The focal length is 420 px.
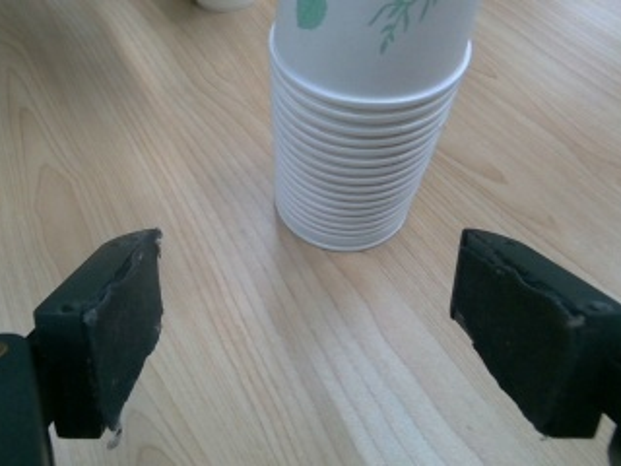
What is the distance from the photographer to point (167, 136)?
255 millimetres

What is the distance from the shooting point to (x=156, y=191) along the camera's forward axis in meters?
0.233

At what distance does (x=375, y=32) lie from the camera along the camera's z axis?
0.398 ft

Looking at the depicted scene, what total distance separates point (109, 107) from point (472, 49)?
256 mm

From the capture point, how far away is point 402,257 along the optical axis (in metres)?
0.217

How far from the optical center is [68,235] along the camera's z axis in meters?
0.214

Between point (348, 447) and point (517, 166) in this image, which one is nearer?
point (348, 447)

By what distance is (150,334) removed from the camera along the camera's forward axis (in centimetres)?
8.8

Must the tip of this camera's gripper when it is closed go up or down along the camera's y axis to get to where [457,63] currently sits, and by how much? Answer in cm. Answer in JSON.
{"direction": "up", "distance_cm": 6.2}

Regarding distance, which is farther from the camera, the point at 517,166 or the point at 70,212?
the point at 517,166

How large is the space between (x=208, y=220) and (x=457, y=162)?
0.146 meters

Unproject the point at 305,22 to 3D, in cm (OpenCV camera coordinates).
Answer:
(-0.2, -6.3, 12.6)

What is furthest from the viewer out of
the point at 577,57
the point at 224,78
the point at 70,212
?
the point at 577,57

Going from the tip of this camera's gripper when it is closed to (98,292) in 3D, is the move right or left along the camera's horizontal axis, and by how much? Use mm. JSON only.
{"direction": "left", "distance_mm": 34}

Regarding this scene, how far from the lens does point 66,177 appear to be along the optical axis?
235 mm

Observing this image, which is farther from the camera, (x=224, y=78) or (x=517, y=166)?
(x=224, y=78)

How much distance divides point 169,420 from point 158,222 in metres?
0.101

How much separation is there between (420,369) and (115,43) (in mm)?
303

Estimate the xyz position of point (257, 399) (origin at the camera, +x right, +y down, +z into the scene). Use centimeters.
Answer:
(-2.3, 7.0, 17.7)

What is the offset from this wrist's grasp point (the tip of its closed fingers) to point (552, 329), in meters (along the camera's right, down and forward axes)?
(0.040, 0.009, -0.041)

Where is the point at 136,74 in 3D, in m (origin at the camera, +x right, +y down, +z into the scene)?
(-0.122, -0.111, 0.286)

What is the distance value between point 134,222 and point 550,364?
0.663 feet

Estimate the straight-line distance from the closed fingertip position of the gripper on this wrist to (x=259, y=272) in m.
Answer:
0.099

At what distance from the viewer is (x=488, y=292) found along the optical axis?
0.288ft

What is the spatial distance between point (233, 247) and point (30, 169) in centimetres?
13.7

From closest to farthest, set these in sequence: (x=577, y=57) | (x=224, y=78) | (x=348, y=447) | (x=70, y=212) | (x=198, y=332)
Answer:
(x=348, y=447)
(x=198, y=332)
(x=70, y=212)
(x=224, y=78)
(x=577, y=57)

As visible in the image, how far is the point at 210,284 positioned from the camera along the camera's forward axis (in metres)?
0.203
